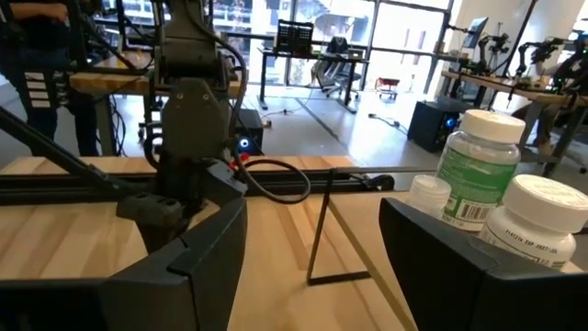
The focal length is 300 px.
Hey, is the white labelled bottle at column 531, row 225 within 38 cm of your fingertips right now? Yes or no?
Yes.
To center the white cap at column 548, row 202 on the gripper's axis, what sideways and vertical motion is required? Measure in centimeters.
14.8 cm to the right / 3.2 cm down.
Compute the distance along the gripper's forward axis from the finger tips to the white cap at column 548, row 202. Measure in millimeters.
66 mm.
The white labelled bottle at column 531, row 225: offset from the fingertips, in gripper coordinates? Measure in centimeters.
14.6 cm to the right / 5.1 cm down / 7.0 cm forward.
